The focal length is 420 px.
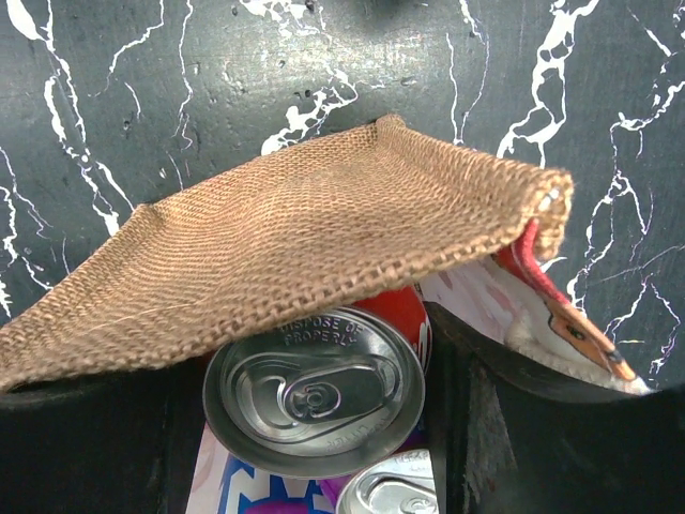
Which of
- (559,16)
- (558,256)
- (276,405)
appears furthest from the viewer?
(558,256)

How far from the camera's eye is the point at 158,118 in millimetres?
197

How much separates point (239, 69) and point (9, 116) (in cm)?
11.0

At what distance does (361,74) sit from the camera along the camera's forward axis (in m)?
0.19

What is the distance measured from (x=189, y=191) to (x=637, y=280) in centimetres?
25.0

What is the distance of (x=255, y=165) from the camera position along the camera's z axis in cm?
19.9

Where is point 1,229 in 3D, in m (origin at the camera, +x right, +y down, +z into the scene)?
(-0.175, -0.016, 0.213)

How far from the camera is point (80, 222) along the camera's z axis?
0.21 metres

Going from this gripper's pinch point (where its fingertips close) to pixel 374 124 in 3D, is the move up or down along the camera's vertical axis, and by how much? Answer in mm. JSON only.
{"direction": "up", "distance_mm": 81}

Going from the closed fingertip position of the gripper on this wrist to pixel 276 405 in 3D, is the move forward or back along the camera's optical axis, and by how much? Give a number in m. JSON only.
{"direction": "back", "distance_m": 0.056}

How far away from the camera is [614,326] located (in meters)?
0.25

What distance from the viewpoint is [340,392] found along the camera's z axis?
0.10 m

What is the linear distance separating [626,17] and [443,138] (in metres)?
0.10

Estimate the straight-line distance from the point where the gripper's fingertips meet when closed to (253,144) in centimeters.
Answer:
9.7

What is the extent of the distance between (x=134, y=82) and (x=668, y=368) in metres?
0.34

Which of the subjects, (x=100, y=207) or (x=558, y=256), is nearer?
(x=100, y=207)

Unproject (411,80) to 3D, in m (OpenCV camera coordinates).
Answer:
(0.032, -0.084, 0.196)

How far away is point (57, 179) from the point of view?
205 mm

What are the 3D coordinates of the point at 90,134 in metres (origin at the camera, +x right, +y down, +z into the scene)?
(-0.120, -0.060, 0.198)

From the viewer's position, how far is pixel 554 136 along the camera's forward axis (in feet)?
0.68

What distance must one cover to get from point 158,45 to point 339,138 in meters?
0.09

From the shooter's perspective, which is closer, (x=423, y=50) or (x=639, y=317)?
(x=423, y=50)

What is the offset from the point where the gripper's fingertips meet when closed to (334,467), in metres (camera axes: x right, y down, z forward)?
(0.006, 0.033, -0.048)

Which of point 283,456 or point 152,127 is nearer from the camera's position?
point 283,456

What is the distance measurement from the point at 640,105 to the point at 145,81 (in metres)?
0.24

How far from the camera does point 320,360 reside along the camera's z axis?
0.09 m

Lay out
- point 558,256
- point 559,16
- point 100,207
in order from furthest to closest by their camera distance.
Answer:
point 558,256
point 100,207
point 559,16
